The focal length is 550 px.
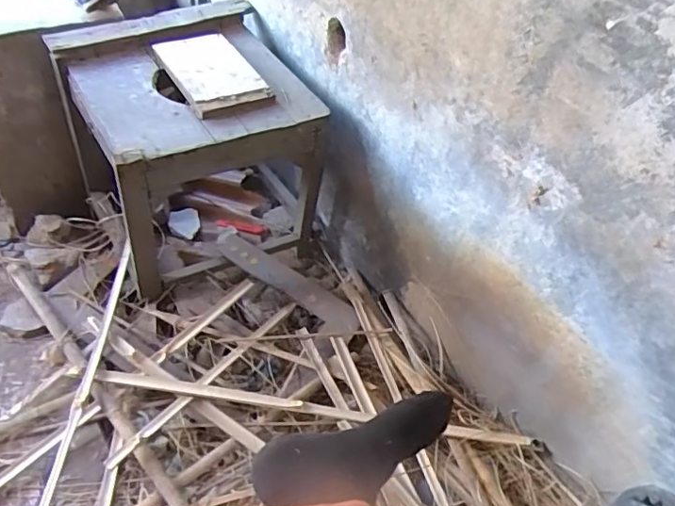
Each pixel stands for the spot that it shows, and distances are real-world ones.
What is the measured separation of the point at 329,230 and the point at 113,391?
0.60 m

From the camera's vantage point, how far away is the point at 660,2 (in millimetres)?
579

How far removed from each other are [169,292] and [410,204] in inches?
22.04

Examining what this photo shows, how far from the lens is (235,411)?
1.05m

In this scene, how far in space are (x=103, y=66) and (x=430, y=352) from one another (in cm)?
88.4

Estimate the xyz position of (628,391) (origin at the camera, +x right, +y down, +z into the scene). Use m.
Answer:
(0.425, 0.202, 0.813)

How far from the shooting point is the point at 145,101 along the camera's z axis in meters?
1.01

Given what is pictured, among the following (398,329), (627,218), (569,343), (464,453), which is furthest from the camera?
(398,329)

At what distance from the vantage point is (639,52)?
24.30 inches

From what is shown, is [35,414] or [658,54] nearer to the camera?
[658,54]

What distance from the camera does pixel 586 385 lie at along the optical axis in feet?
2.88

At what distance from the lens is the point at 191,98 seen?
3.310 ft

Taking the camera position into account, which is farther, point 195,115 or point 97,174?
point 97,174

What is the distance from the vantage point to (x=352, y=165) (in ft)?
3.87

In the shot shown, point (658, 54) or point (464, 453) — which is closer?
point (658, 54)

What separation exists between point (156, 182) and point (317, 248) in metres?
0.52

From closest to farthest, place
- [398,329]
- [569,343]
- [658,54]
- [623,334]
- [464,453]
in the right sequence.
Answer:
[658,54] < [623,334] < [569,343] < [464,453] < [398,329]

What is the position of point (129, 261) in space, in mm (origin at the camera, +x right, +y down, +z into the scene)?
(-448, 18, 1181)

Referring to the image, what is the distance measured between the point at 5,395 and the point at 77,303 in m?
0.21

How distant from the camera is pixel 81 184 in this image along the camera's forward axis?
1.29 metres

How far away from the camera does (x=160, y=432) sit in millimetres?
1000

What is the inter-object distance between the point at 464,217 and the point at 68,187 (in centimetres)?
93.8

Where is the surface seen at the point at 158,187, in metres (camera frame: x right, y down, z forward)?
(-0.322, -0.119, 0.986)
